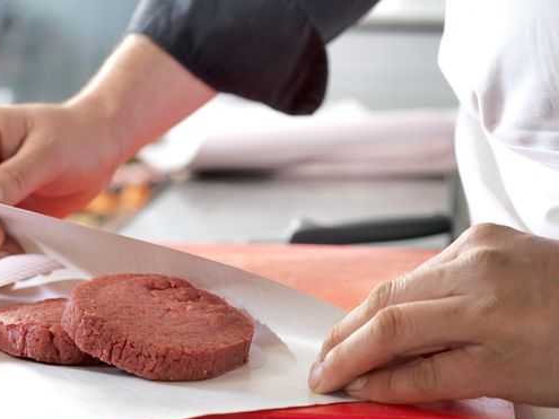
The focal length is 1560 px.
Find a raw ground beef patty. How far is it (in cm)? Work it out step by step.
Pixel: (157, 326)
Opposite edges: (67, 308), (250, 345)
Size in pixels = √((250 - 67)² + (345 - 308)²) = 187 px
Actual size ≈ 10.2 cm
Distance from the camera = focal length · actual size / size in pixels = 1560 · 10.2 / 187 = 85.1 cm
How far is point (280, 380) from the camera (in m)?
0.856
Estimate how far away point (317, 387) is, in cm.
83.1
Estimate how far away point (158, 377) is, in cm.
83.9
